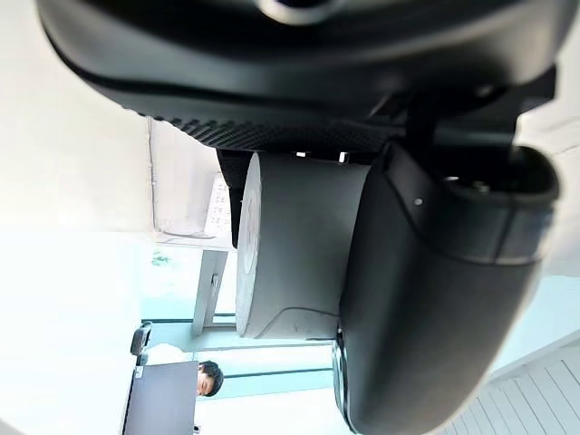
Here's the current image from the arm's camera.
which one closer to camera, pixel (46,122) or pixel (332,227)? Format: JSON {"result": "pixel (332,227)"}
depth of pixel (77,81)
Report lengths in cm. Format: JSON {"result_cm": 28.7}
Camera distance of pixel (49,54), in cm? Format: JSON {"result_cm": 23.3}
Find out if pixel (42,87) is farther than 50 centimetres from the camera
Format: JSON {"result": false}
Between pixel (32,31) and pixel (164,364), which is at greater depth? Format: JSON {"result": "pixel (164,364)"}
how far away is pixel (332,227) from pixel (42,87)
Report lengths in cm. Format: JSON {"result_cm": 30.1}
